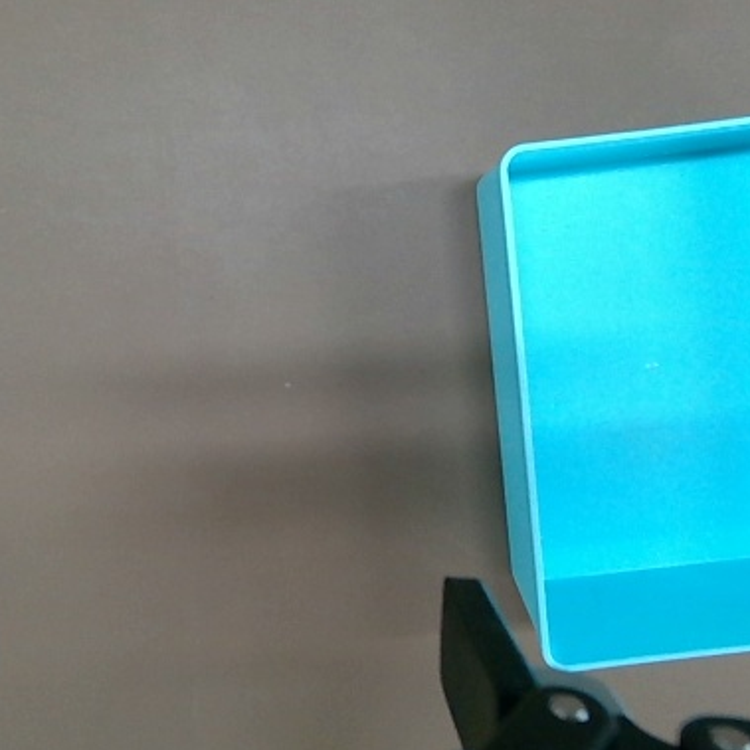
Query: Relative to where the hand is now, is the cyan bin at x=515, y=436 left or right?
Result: right
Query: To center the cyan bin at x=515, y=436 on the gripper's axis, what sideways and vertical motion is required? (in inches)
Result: 6.5 in to the right; 2.0 in down
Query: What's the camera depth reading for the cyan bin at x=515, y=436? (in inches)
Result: 18.7 in
